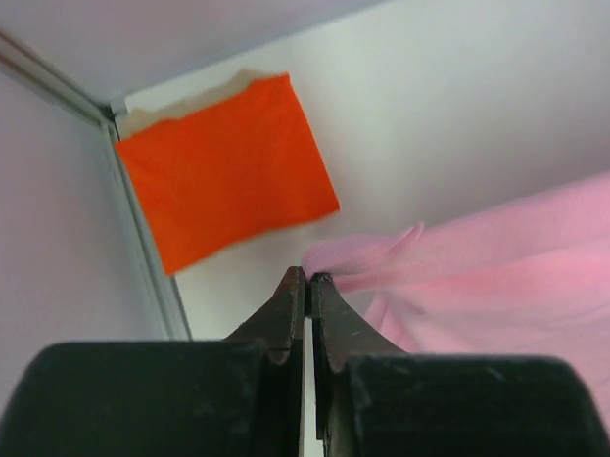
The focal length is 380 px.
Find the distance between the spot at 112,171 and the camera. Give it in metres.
0.583 m
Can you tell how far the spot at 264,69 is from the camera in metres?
0.566 m
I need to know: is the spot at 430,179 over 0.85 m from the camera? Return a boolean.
false
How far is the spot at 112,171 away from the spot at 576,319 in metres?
0.670 m
